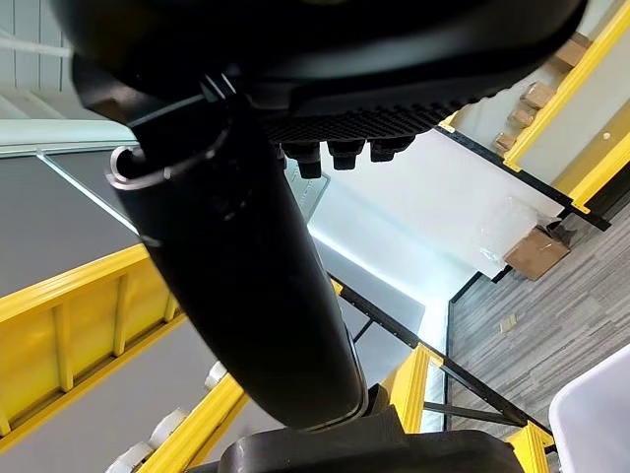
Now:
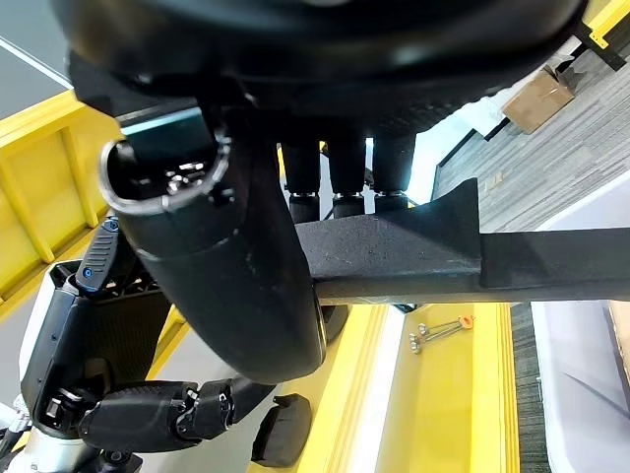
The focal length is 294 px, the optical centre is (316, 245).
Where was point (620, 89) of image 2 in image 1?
[612, 246]
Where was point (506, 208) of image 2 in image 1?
[526, 353]
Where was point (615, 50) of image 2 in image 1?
[599, 214]
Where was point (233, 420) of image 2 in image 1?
out of view
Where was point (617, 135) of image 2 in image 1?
[620, 289]
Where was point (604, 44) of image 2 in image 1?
[587, 211]
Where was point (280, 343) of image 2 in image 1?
on the gripper
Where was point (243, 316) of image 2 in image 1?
on the gripper
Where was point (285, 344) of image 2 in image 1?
on the gripper
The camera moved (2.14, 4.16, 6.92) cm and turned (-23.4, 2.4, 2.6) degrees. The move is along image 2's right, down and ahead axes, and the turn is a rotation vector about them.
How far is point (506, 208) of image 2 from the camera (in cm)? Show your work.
Same point in image 1: (526, 353)
Lens distortion: small
Corrected for the turn = (526, 353) rotated by (23.4, -2.4, -2.6) degrees = (499, 219)
Parallax in y = 219 - 208 = 11 px
Pixels from centre = 219 - 245 = -26 px
Depth = (focal length * move down - pixels from centre * move ahead) / parallax = (294 * 4.16 - (-26) * 6.92) / 11 = (1223.04 - (-179.92)) / 11 = 1402.96 / 11 = 127.5 cm
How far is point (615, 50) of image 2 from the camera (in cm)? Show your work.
Same point in image 1: (599, 214)
Lens distortion: too large to triangulate
Estimated depth: about 108.2 cm
